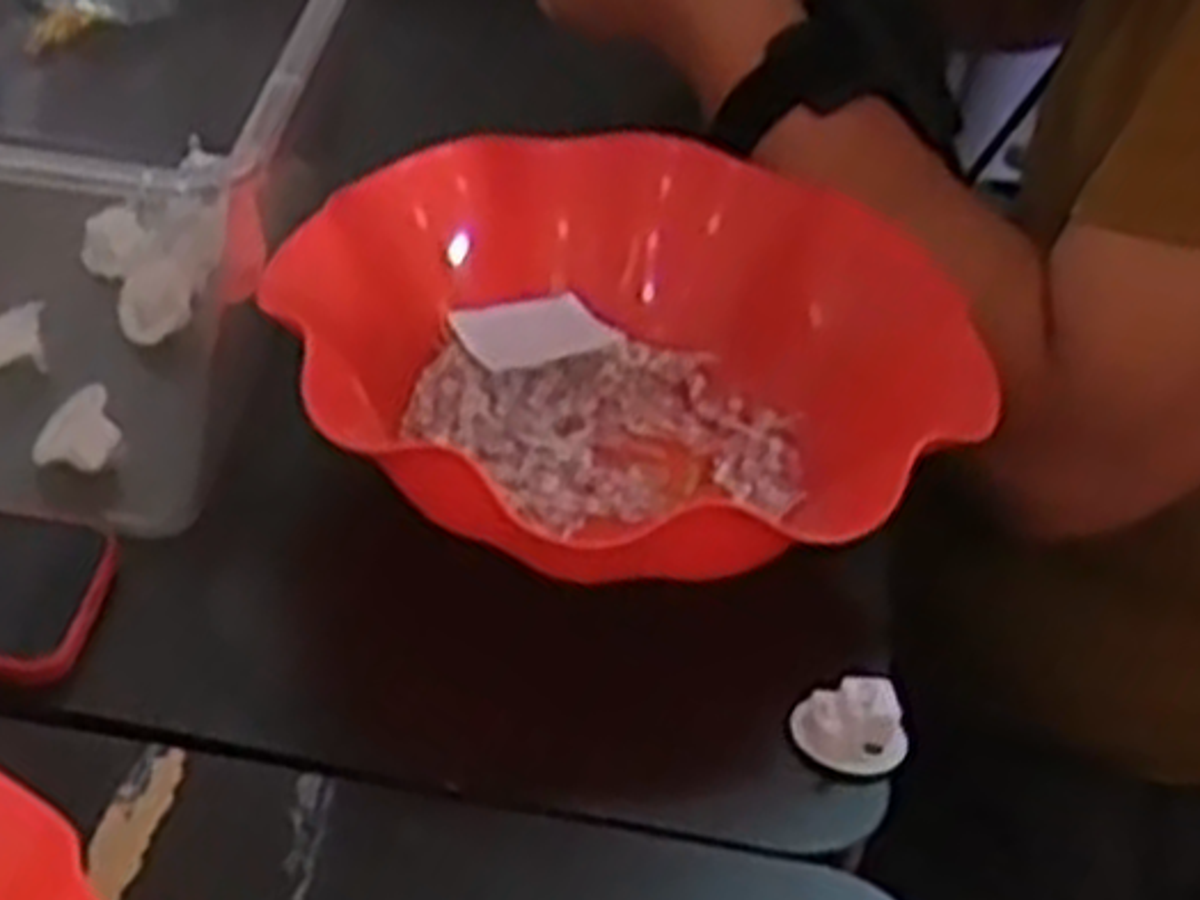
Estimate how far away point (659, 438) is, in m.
0.565
